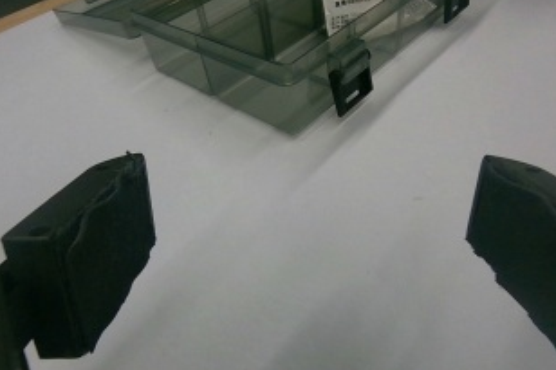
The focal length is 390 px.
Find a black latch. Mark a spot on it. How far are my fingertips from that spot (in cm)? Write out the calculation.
Where the fingertips would meet: pixel (302, 174), depth ≈ 10.8 cm
Black latch: pixel (351, 78), depth ≈ 19.3 cm
Ahead = object depth - fingertip depth = 19.3 - 10.8 = 8.5 cm
Right of the fingertips ≈ 2.8 cm
Down from the fingertips ≈ -5.1 cm
Total distance = √(ahead² + right² + down²) = √(8.5² + 2.8² + (-5.1)²) = 10.3 cm
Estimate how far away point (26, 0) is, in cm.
144.8
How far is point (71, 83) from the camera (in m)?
0.27
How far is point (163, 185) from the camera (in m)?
0.19
